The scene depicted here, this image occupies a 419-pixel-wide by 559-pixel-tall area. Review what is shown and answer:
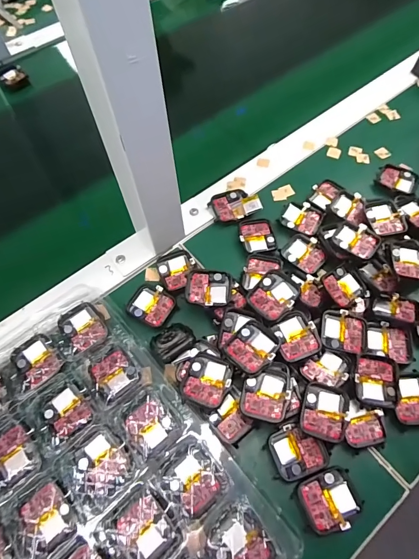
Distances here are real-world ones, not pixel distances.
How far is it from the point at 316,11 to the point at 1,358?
6.647ft

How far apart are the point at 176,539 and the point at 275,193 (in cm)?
34.5

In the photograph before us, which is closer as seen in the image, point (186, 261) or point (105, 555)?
point (105, 555)

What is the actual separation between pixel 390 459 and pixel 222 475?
141 mm

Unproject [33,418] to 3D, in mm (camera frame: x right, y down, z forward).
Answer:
(-145, 114, 291)

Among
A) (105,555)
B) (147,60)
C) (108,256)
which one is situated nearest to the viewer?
(147,60)

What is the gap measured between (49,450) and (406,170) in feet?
1.528

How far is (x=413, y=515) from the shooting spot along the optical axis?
2.788 feet

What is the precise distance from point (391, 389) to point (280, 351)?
97mm

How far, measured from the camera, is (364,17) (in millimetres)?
1619

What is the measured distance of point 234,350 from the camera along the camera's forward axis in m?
0.299

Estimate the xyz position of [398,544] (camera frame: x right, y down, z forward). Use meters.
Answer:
(0.437, 0.615, 0.819)

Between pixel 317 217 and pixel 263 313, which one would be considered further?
pixel 317 217

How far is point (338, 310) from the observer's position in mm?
326

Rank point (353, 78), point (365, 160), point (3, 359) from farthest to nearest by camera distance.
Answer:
1. point (353, 78)
2. point (365, 160)
3. point (3, 359)

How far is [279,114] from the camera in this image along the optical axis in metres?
1.569

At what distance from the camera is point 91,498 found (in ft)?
0.877

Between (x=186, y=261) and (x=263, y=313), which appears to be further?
(x=186, y=261)

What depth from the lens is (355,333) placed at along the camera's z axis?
32.2cm

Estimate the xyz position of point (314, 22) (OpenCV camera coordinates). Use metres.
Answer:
(0.505, -1.236, 1.711)

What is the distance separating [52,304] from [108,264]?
0.068 m

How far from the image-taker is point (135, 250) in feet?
1.247

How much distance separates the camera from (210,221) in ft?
1.300
